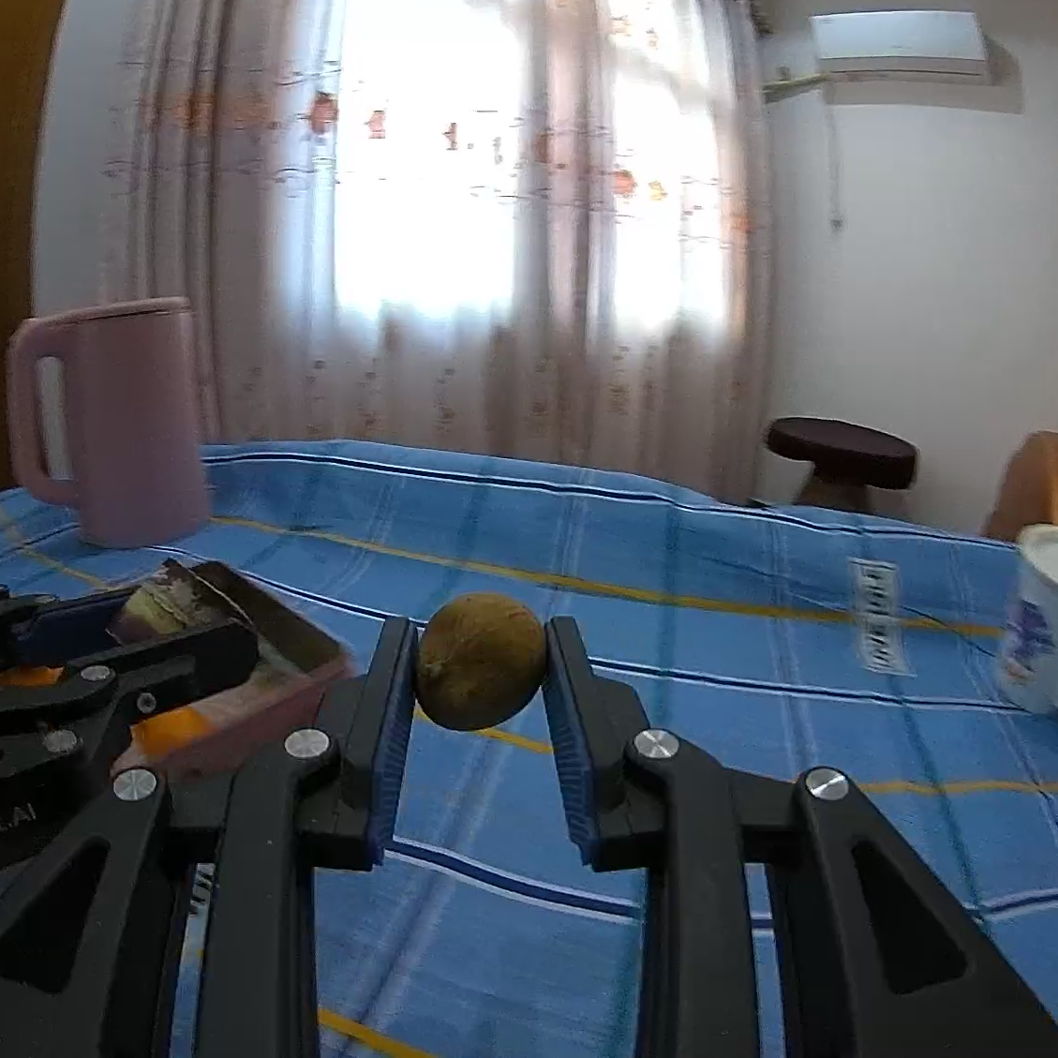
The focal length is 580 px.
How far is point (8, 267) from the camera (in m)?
0.785
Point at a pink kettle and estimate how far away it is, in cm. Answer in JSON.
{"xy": [137, 488], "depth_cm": 44.1}
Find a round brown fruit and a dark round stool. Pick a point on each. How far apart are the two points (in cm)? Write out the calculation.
Round brown fruit: pixel (480, 666), depth ≈ 10.2 cm
Dark round stool: pixel (850, 459), depth ≈ 165.3 cm
Difference across the image ≈ 128.4 cm
Depth difference = 165.3 - 10.2 = 155.1 cm
Total distance = sqrt(difference across the image^2 + depth difference^2) = sqrt(128.4^2 + 155.1^2) = 201.4 cm
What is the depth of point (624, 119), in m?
1.495
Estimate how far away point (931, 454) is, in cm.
178.8
